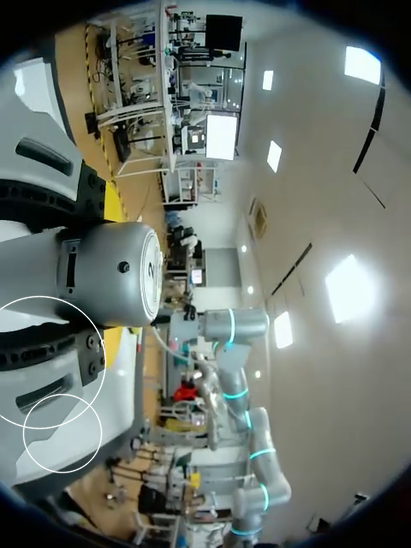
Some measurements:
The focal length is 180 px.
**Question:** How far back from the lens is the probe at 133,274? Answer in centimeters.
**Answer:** It's roughly 7 cm from the lens.

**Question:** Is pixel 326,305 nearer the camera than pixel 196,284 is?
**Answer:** yes

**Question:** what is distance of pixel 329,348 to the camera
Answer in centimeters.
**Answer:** Pixel 329,348 sits about 175 cm away.

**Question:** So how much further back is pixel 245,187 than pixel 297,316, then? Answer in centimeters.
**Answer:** Estimated 202 cm.

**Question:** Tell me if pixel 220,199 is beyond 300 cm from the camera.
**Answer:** yes

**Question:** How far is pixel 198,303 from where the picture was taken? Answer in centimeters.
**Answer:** 517 cm, roughly.

